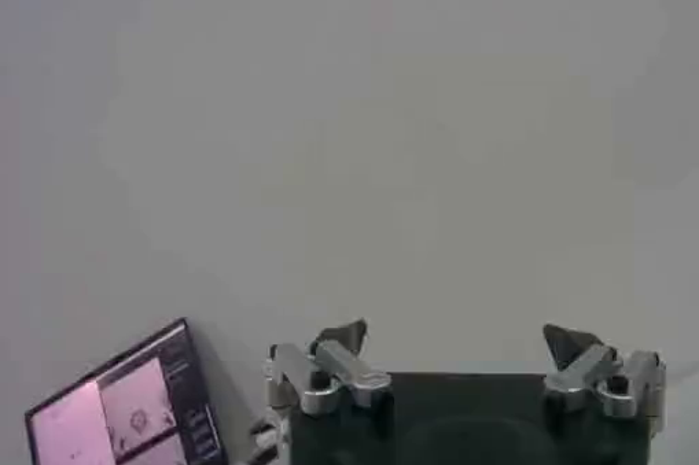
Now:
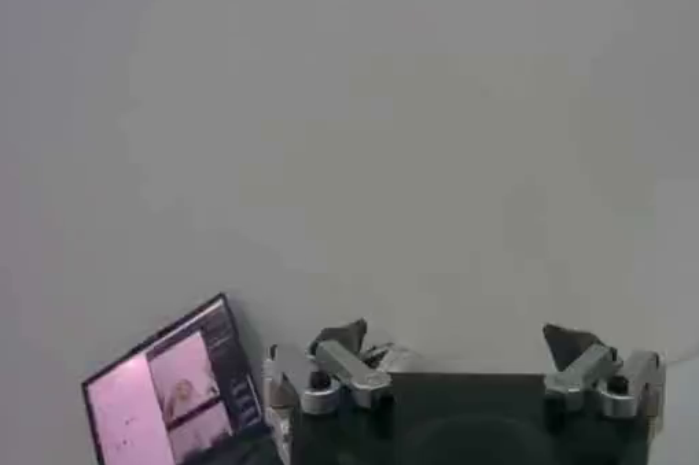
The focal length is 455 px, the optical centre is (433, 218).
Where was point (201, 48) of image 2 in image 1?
[172, 68]
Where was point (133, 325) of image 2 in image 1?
[87, 351]
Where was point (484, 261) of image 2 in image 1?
[453, 290]
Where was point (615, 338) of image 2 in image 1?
hidden
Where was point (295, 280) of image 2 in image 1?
[261, 306]
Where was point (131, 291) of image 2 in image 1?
[86, 314]
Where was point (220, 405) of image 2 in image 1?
[175, 437]
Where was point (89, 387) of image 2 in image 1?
[34, 418]
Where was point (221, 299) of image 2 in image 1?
[182, 324]
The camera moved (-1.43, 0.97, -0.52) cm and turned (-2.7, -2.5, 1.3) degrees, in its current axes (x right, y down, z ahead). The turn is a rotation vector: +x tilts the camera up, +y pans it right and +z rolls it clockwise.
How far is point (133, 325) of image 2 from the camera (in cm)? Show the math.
In image 1: (87, 351)
Lens distortion: small
With the camera's turn undone = (87, 351) rotated by (2.7, 2.5, -1.3) degrees = (124, 332)
Shift in x = 124 - 133 = -9 px, too small to triangulate
Depth by eye: about 85.1 cm
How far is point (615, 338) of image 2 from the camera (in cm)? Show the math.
In image 1: hidden, so can't triangulate
Depth by eye: about 67.7 cm
